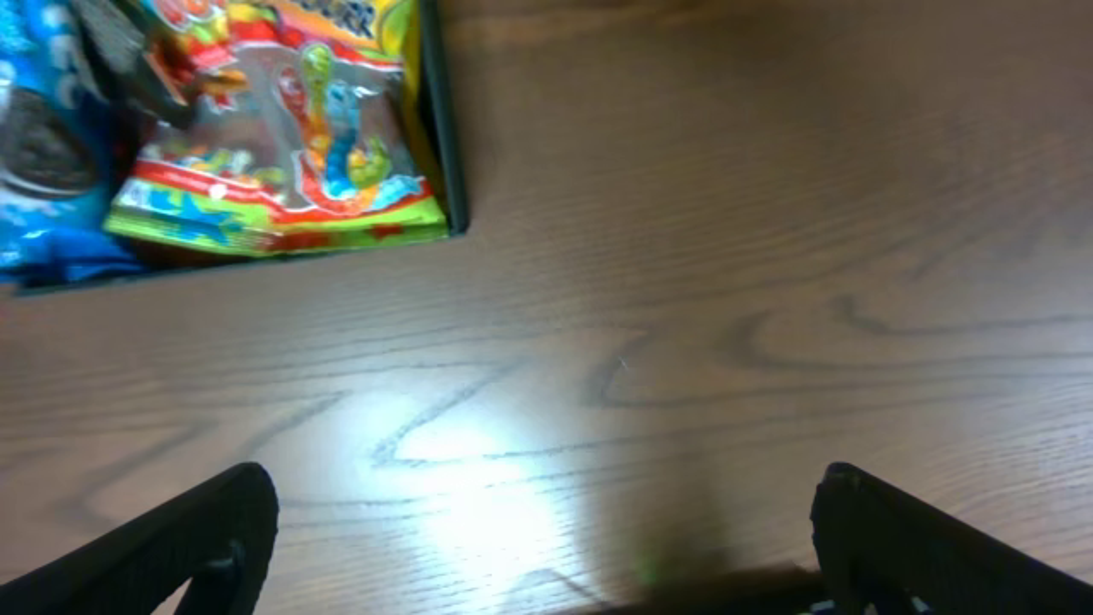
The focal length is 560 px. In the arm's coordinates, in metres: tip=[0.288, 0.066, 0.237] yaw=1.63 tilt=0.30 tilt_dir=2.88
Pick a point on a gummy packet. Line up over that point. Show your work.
Gummy packet: pixel (286, 178)
Where the gripper would land: (504, 304)
Error right in the picture ≈ -0.095 m
Error up in the picture ≈ 0.068 m
Picture right, in the arm's axes = (cos(yaw), sin(yaw)) = (cos(1.63), sin(1.63)) = (-0.059, 0.998)
Picture up, in the arm's axes = (-sin(yaw), cos(yaw)) = (-0.998, -0.059)
Move = error right × picture right + error up × picture up = -0.095 × (-0.059, 0.998) + 0.068 × (-0.998, -0.059) = (-0.062, -0.099) m
New position = tip + move = (0.288, 0.066) + (-0.062, -0.099) = (0.226, -0.033) m
Distance to move = √((-0.062)² + (-0.099)²) = 0.117 m
Lined up before moving (within 0.02 m)? 0.117 ≥ 0.02, so no
